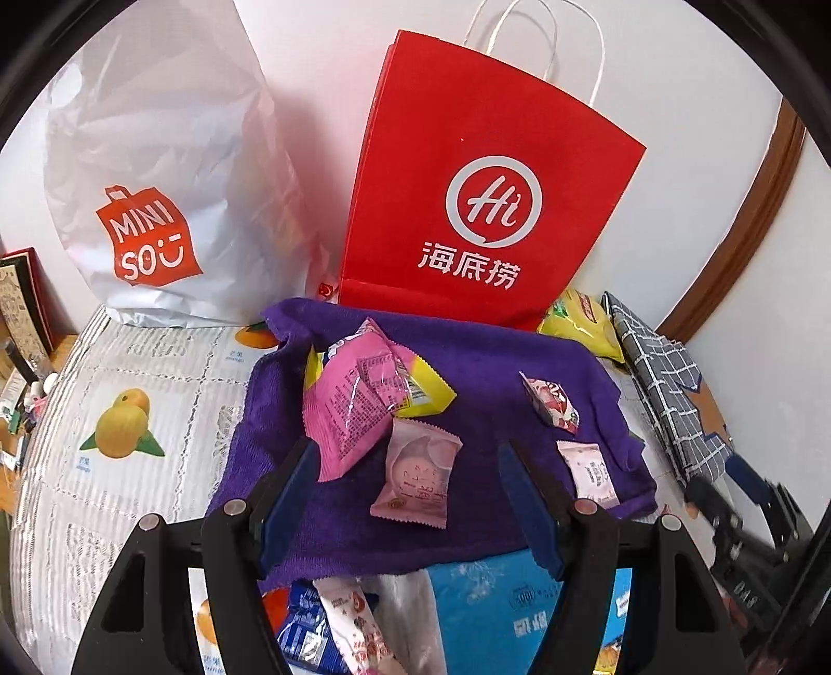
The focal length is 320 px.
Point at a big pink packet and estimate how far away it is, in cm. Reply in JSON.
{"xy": [348, 410], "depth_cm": 19.2}
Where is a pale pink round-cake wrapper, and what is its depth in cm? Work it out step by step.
Pixel: (416, 481)
Edge pixels: (385, 466), (449, 479)
Size in the image = sqrt((449 - 385)^2 + (479 - 466)^2) = 65 px
True size ≈ 4.2 cm
Depth = focal length * true size / size in the image = 320 * 4.2 / 65 = 20.7 cm
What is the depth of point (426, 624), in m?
0.121
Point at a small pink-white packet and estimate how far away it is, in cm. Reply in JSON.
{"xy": [592, 473], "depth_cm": 23.8}
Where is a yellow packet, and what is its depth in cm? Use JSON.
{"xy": [426, 390], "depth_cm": 21.1}
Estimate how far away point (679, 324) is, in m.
0.503
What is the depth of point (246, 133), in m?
0.149
